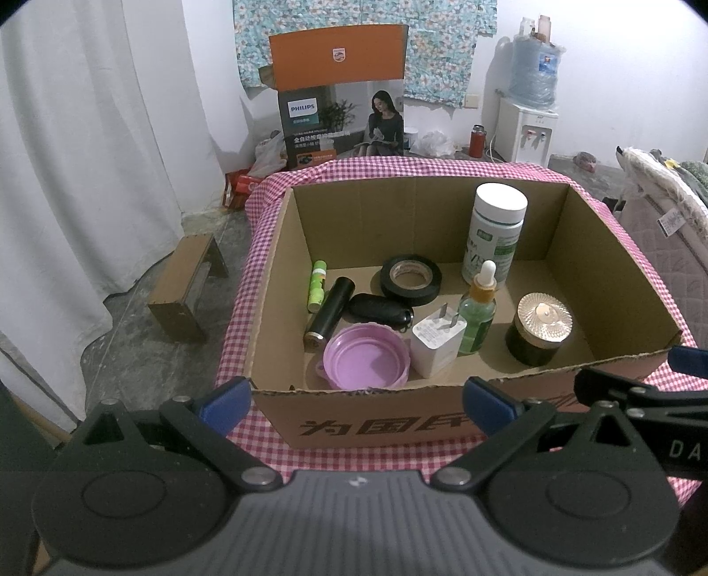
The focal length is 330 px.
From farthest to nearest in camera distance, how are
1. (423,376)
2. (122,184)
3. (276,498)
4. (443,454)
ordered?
(122,184), (423,376), (443,454), (276,498)

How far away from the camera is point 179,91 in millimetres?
1016

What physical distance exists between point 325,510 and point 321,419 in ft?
0.499

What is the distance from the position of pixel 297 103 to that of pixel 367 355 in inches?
40.83

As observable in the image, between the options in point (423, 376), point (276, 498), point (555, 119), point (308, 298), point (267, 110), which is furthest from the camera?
point (267, 110)

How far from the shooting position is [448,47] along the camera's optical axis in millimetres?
1350

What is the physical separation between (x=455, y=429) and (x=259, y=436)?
162mm

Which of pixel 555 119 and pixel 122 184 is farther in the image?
pixel 555 119

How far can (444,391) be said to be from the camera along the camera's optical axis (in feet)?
0.558

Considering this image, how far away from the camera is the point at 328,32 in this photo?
2.693 feet

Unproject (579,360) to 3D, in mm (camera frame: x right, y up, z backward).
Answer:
(230, -64, -288)

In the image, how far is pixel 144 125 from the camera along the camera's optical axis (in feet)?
3.338

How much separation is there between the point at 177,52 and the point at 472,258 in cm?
137.8

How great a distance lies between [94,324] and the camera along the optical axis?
0.914m

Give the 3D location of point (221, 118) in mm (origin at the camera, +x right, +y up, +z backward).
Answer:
(-638, 840, -1277)

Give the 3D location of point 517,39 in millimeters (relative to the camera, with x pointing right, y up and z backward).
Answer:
(831, 1366, -1191)

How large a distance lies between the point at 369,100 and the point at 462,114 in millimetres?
889

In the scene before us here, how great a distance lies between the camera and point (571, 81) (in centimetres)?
134.4

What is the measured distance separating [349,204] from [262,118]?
1693 mm

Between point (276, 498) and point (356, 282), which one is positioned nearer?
point (276, 498)

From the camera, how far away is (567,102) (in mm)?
1448

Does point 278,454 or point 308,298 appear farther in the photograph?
point 308,298

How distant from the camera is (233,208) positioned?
54.26 inches
